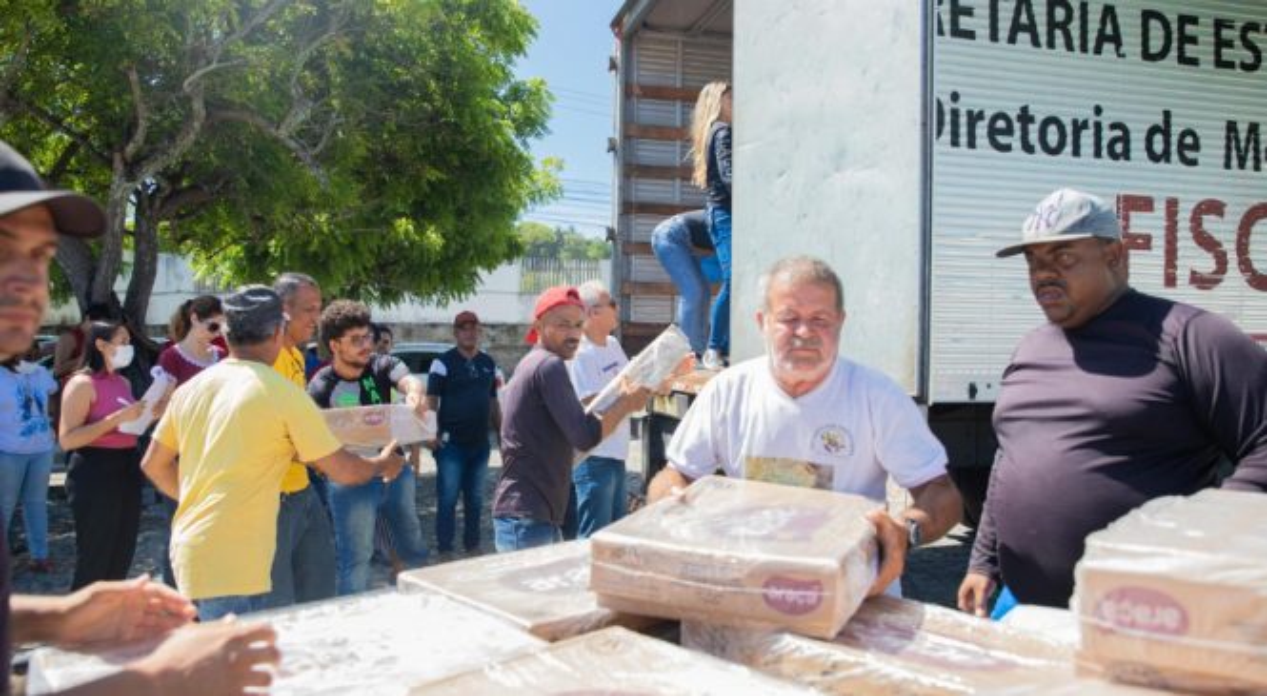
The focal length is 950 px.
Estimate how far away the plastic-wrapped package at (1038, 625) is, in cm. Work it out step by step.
Opposite edges: (999, 620), (1076, 646)
True size: about 15.1 cm
Apparent size = sqrt((1076 - 999)^2 + (646 - 620)^2) = 81 px
Depth = focal length * true size / apparent size = 950 * 15.1 / 81 = 177.1 cm
